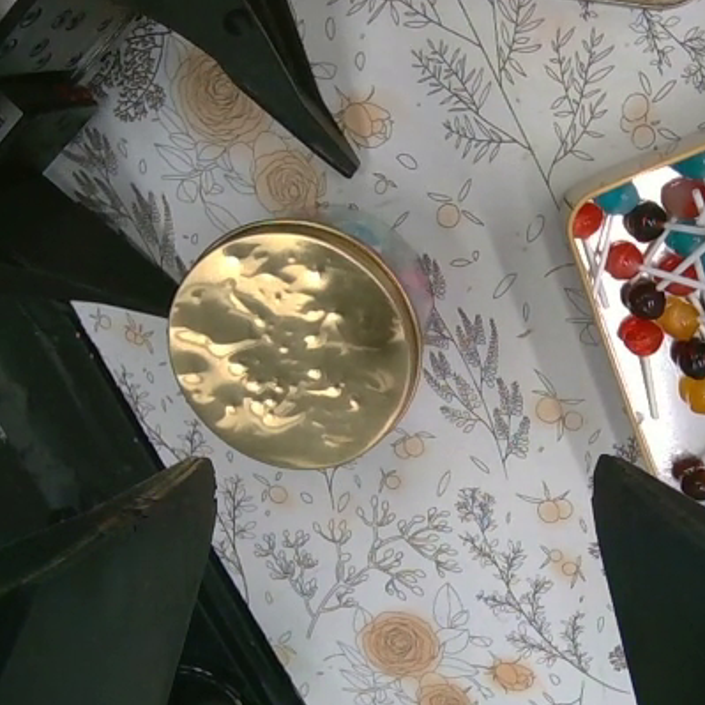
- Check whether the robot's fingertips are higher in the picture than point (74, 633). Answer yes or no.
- Yes
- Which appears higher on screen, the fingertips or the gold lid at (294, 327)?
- The gold lid at (294, 327)
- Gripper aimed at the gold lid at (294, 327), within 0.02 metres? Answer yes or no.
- No
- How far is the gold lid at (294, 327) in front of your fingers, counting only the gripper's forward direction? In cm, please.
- Approximately 7.4 centimetres
